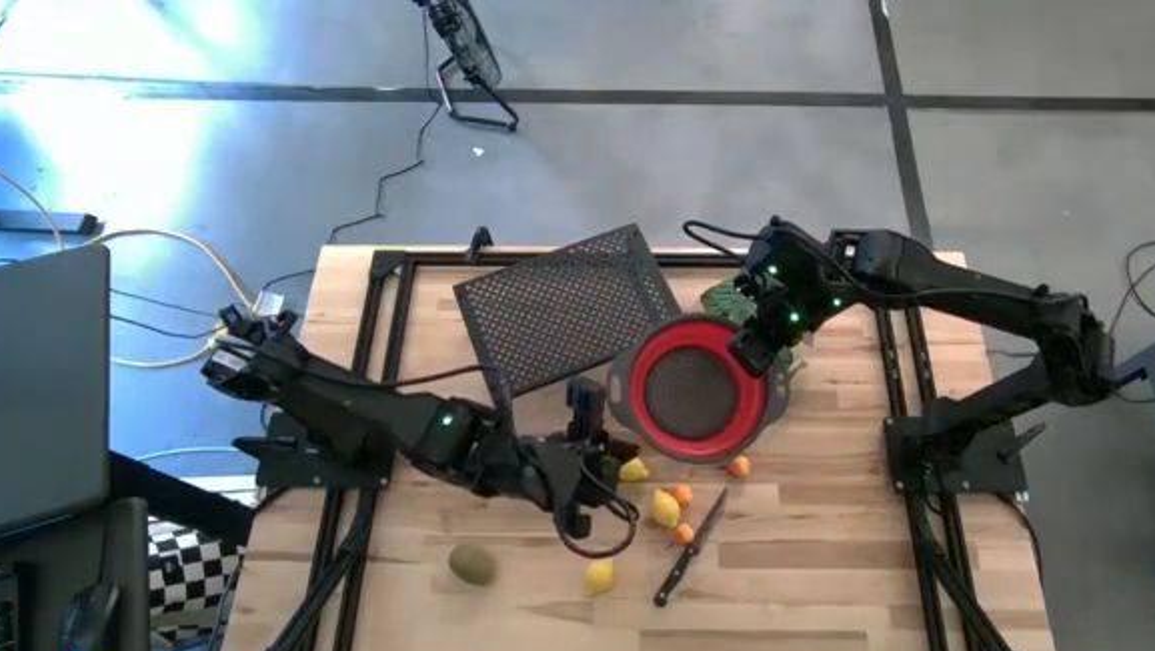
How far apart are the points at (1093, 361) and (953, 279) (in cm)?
17.9
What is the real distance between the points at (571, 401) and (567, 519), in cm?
13.5
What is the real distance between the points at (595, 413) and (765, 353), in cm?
22.5
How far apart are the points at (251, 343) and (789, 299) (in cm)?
59.9
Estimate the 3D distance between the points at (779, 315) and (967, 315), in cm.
20.3
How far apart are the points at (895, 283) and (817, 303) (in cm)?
10.1
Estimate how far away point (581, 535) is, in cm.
71.6
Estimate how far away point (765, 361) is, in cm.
76.0
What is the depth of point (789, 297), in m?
0.755
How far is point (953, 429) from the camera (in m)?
0.881
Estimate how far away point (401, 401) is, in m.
0.621
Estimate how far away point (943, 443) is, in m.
0.900
